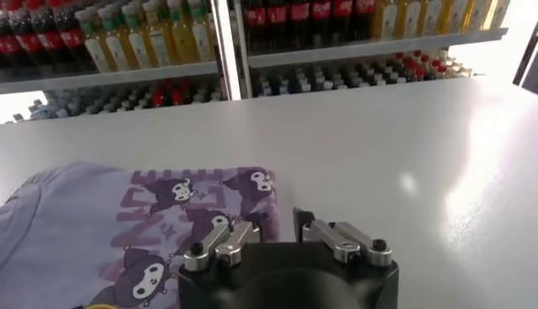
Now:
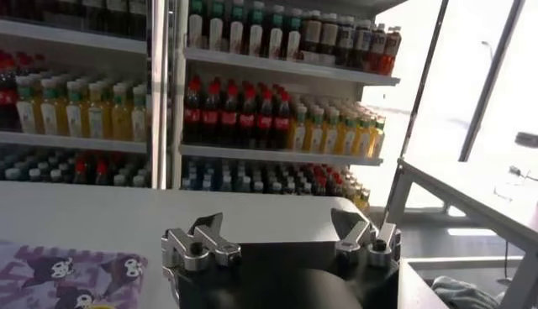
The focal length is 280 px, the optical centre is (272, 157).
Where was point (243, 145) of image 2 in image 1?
[319, 44]
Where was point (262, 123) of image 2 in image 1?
[341, 10]
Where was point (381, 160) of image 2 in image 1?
[504, 31]
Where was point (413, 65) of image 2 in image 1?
out of view
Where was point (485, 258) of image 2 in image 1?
out of view
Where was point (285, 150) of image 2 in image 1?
[371, 41]
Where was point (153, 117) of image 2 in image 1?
[216, 29]
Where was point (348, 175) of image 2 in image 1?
[448, 61]
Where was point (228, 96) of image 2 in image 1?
out of view
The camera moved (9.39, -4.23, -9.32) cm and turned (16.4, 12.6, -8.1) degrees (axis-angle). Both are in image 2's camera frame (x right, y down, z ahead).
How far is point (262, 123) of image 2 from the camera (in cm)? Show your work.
Same point in image 1: (341, 10)
Lens distortion: small
Corrected for the turn = (341, 10) rotated by (-16.4, -12.6, 8.1) degrees = (287, 109)
Parallax in x = 287 − 262 = 25 px
Pixels from centre = 287 − 272 = 15 px
Depth = (focal length × move right − pixels from centre × move ahead) / parallax = (280 × 9.39 − 15 × (-9.32)) / 25 = (2629.2 − (-139.8)) / 25 = 2769 / 25 = 110.8 cm
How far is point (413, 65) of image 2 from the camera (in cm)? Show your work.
Same point in image 1: out of view, so can't triangulate
Estimated depth ≈ 159.4 cm
